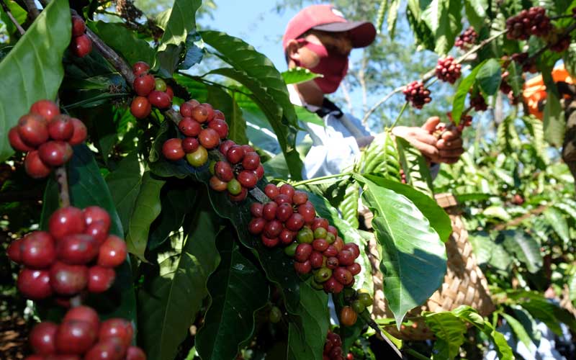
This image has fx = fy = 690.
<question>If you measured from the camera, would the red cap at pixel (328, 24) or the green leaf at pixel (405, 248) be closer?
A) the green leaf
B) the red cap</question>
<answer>A</answer>
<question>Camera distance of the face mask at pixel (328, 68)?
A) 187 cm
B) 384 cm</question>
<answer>A</answer>
